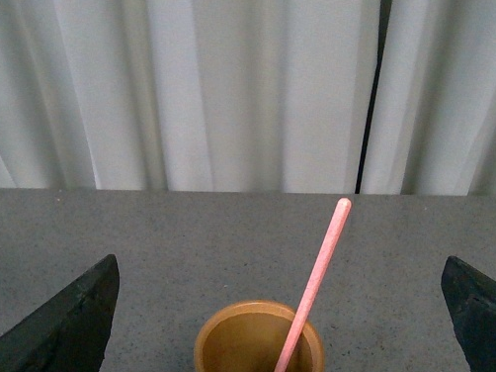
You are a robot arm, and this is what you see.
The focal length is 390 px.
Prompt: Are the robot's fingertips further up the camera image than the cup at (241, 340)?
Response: yes

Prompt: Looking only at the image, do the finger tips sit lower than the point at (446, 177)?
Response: yes

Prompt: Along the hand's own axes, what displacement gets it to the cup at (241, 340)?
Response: left 0.7 cm, down 18.2 cm, forward 11.7 cm

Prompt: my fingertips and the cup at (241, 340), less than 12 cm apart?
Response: no

